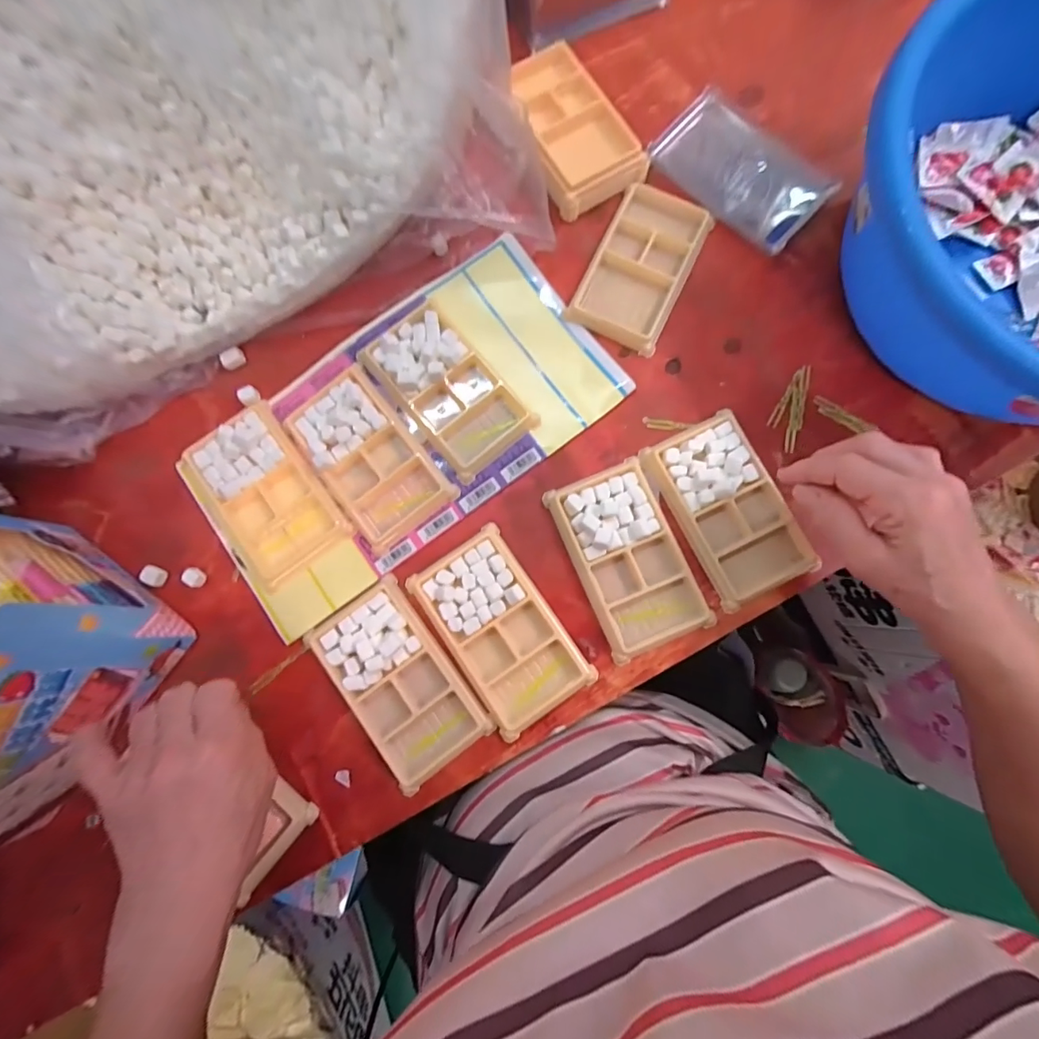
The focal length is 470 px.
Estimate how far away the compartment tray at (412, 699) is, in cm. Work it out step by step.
Edge pixels: (343, 607), (449, 762)
True span ~ 13.6 cm
Span in pixels = sqrt((449 - 343)**2 + (762 - 607)**2) = 188 px
Distance = focal length * true span / span in pixels = 470 * 13.6 / 188 = 34.0 cm
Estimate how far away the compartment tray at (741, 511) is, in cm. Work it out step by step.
Edge pixels: (681, 432), (774, 588)
True span ~ 13.7 cm
Span in pixels = sqrt((774 - 681)**2 + (588 - 432)**2) = 182 px
Distance = focal length * true span / span in pixels = 470 * 13.7 / 182 = 35.4 cm
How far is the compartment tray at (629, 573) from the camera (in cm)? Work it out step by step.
Edge pixels: (591, 475), (666, 643)
True span ~ 13.7 cm
Span in pixels = sqrt((666 - 591)**2 + (643 - 475)**2) = 184 px
Distance = focal length * true span / span in pixels = 470 * 13.7 / 184 = 35.0 cm
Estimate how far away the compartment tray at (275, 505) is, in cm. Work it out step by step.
Edge pixels: (215, 429), (308, 561)
True span ~ 12.7 cm
Span in pixels = sqrt((308 - 215)**2 + (561 - 429)**2) = 161 px
Distance = focal length * true span / span in pixels = 470 * 12.7 / 161 = 37.1 cm
